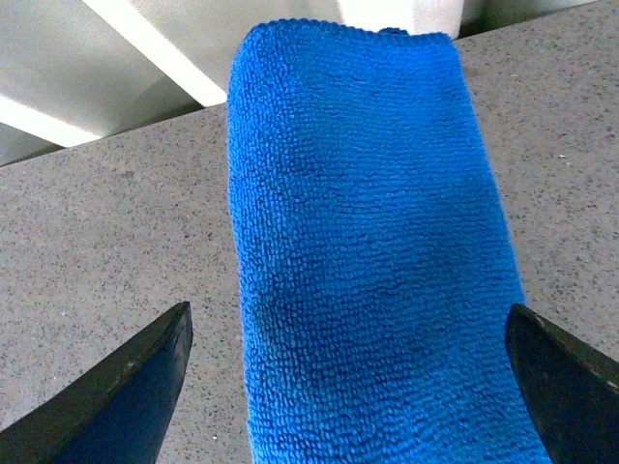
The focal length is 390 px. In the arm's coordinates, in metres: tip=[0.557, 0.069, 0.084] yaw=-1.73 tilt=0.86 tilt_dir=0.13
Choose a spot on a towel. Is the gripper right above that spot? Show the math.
Towel: at (368, 252)
Going straight down, the gripper lands at: (349, 321)
Error right in the picture ≈ 0.005 m
Error up in the picture ≈ 0.022 m
Picture right, in the arm's axes = (cos(yaw), sin(yaw)) = (cos(-1.73), sin(-1.73)) = (-0.159, -0.987)
Picture up, in the arm's axes = (-sin(yaw), cos(yaw)) = (0.987, -0.159)
Move = error right * picture right + error up * picture up = 0.005 * (-0.159, -0.987) + 0.022 * (0.987, -0.159) = (0.021, -0.008) m
Target = tip + move = (0.557, 0.069) + (0.021, -0.008) = (0.578, 0.061) m
Distance to move = sqrt(0.021^2 + (-0.008)^2) = 0.022 m
Lined up (within 0.02 m)? 0.022 >= 0.02, so no
